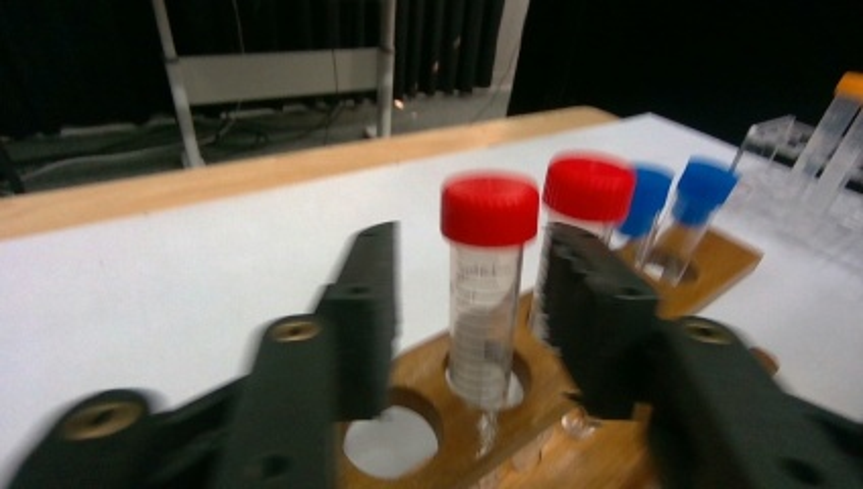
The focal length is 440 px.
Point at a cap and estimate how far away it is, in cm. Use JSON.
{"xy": [489, 198], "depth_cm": 8.7}
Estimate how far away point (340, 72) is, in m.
1.686
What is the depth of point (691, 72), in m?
1.051
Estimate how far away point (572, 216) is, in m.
0.104
